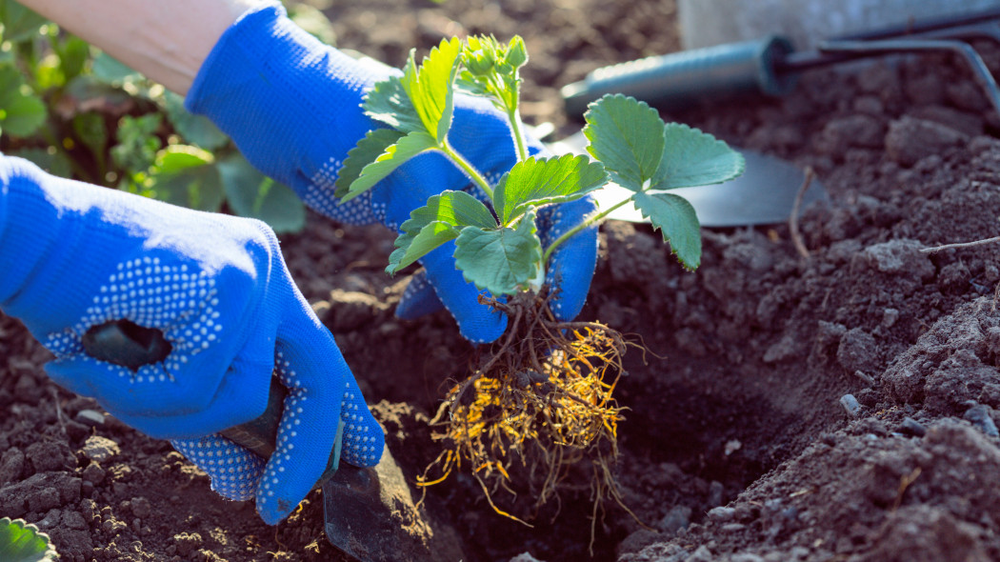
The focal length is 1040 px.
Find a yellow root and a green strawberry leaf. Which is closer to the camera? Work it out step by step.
Yellow root: at (536, 410), depth ≈ 58.8 cm
Green strawberry leaf: at (545, 184), depth ≈ 52.2 cm
Compare the depths: 52.2 < 58.8
Answer: green strawberry leaf
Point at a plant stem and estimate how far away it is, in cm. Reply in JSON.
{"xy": [581, 227], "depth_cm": 56.3}
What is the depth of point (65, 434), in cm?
60.1
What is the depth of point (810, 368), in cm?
60.9
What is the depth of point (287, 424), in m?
0.542
